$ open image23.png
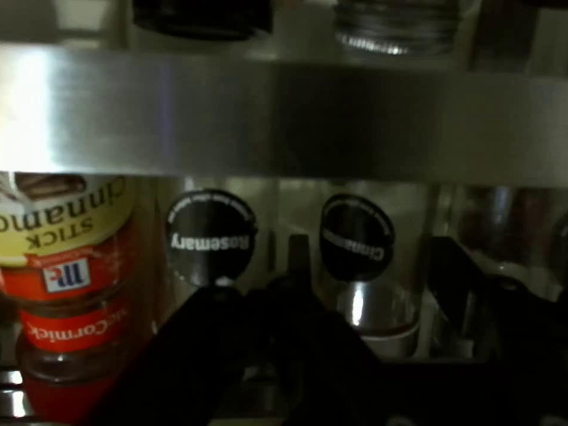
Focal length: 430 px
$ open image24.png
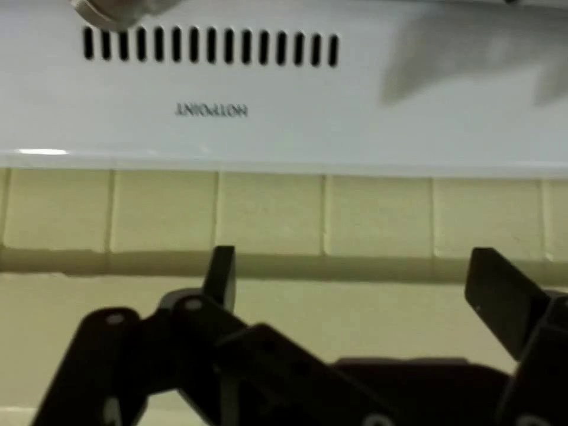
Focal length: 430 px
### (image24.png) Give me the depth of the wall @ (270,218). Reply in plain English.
The distance from the camera to the wall @ (270,218) is 33.0 cm.

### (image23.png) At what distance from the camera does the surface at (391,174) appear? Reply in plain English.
The surface at (391,174) lies at roughly 9.7 cm from the camera.

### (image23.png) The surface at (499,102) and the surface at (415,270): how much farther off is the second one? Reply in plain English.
From the viewpoint, the surface at (415,270) is farther than the surface at (499,102) by approximately 5.4 cm.

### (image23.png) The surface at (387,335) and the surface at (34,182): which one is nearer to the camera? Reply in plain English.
Between the surface at (387,335) and the surface at (34,182), the lens is nearest to the surface at (34,182).

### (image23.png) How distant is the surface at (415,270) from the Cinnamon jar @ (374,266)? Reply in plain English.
The distance of the Cinnamon jar @ (374,266) from the surface at (415,270) is about 1.7 cm.

